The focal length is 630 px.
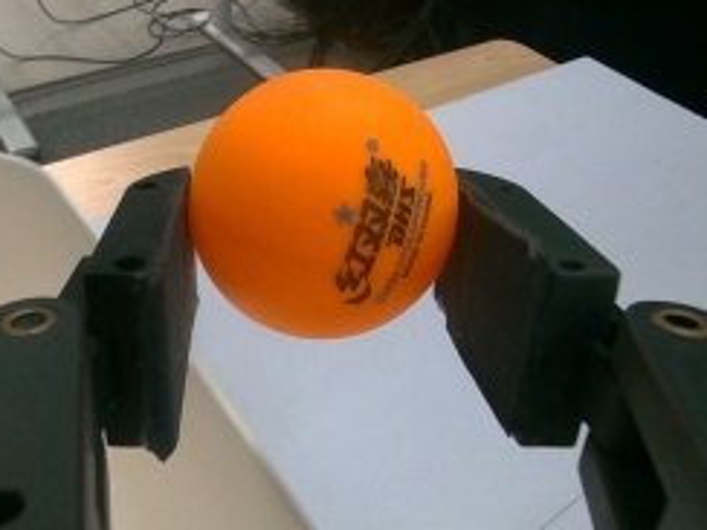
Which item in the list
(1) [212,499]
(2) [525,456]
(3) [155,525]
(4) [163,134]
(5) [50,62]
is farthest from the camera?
(5) [50,62]

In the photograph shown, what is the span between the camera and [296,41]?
2.165 m

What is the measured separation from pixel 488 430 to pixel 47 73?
1.848 meters

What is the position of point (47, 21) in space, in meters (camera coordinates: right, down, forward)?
(-1.019, -0.814, 1.994)

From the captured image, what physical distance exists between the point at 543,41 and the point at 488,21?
169mm

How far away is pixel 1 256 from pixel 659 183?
0.497m

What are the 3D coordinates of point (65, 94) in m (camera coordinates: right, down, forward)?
(-0.820, -0.488, 1.708)

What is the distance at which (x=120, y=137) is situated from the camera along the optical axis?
5.253 feet

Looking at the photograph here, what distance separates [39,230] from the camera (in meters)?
0.204

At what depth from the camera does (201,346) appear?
0.331 m

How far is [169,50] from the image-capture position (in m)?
1.992

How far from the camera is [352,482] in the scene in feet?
0.965

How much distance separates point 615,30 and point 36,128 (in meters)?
1.401

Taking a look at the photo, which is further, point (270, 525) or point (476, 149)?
point (476, 149)

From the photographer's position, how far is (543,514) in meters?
0.304

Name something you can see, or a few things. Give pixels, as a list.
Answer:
- orange ball (323,204)

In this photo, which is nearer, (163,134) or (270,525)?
(270,525)

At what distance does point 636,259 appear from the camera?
18.17 inches
